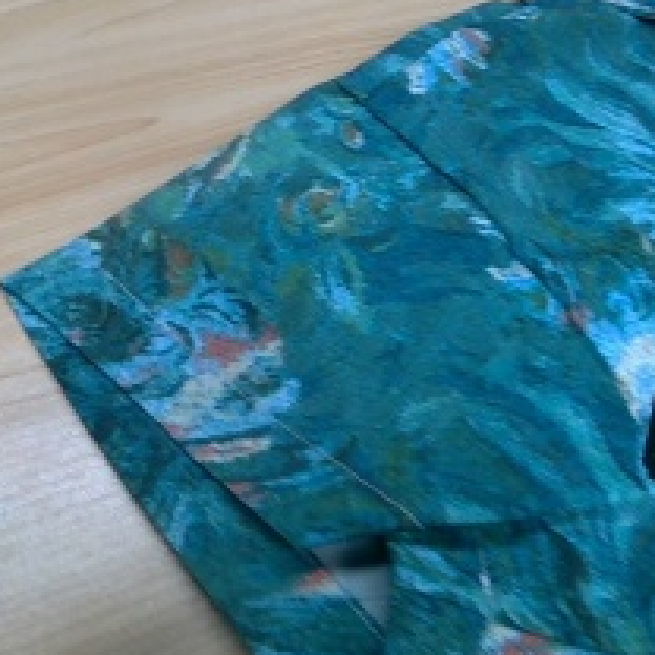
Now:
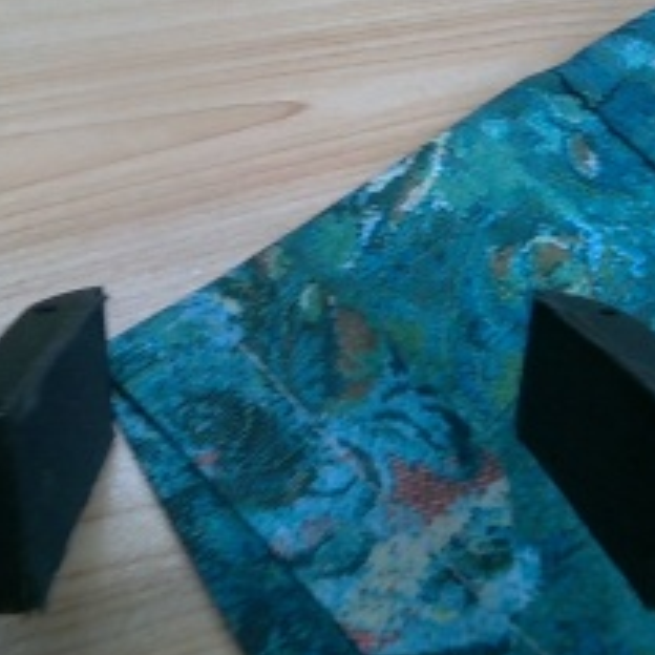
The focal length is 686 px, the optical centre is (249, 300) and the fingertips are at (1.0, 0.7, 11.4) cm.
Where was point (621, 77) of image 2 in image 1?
[382, 80]
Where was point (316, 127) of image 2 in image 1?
[164, 133]
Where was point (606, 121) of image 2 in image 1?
[371, 110]
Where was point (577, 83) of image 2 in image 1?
[350, 87]
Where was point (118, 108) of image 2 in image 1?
[23, 131]
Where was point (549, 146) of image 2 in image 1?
[324, 129]
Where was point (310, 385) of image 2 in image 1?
[146, 289]
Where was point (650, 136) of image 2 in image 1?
[399, 118]
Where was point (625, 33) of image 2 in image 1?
[389, 50]
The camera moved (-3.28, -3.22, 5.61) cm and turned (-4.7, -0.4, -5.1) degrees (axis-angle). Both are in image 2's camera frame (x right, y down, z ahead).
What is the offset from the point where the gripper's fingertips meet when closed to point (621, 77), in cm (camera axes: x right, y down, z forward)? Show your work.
In image 1: (382, 80)
Lens distortion: small
Corrected for the turn = (382, 80) rotated by (4.7, 0.4, 5.1) degrees = (413, 29)
Disparity in x = 413 - 621 = -208 px
Pixels from centre = 413 - 249 = 164 px
Depth = (focal length * move right - pixels from centre * move ahead) / disparity = (686 * (-3.28) - 164 * 5.61) / (-208) = (-2250.08 - 920.04) / (-208) = -3170.12 / (-208) = 15.2 cm
Right of the camera = (x - centre x) * depth / focal length = (621 - 249) * 15.2 / 686 = 8.2 cm
Down from the camera = (y - centre y) * depth / focal length = (77 - 300) * 15.2 / 686 = -4.9 cm
Offset = (right, down, depth) - fingertips = (8.2, -4.9, 15.2) - (1.0, 0.7, 11.4) = (7.2, -5.6, 3.8) cm
Between the fingers? no
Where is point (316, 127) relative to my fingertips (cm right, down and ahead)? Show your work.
In image 1: (164, 133)
Lens distortion: small
Corrected for the turn = (164, 133) rotated by (4.7, 0.4, 5.1) degrees = (185, 65)
Disparity in x = 185 - 316 = -131 px
Pixels from centre = 185 - 249 = -64 px
Depth = (focal length * move right - pixels from centre * move ahead) / disparity = (686 * (-3.28) - (-64) * 5.61) / (-131) = (-2250.08 - (-359.04)) / (-131) = -1891.04 / (-131) = 14.4 cm
Right of the camera = (x - centre x) * depth / focal length = (316 - 249) * 14.4 / 686 = 1.4 cm
Down from the camera = (y - centre y) * depth / focal length = (127 - 300) * 14.4 / 686 = -3.6 cm
Offset = (right, down, depth) - fingertips = (1.4, -3.6, 14.4) - (1.0, 0.7, 11.4) = (0.4, -4.3, 3.0) cm
Between the fingers? no
